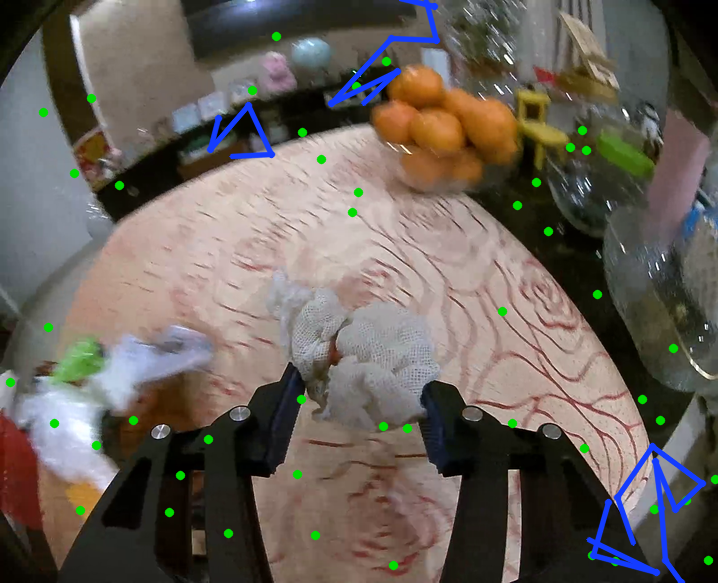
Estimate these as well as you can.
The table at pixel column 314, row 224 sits 11 inches from the camera.
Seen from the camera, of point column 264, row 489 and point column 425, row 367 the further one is point column 264, row 489.
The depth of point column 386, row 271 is 9 inches.
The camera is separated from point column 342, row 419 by 4 inches.
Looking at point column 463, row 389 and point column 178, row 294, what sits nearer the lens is point column 463, row 389.
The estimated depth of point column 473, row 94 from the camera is 12 inches.
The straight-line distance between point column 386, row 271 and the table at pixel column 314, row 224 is 4 inches.
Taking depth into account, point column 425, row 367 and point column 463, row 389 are 3 inches apart.
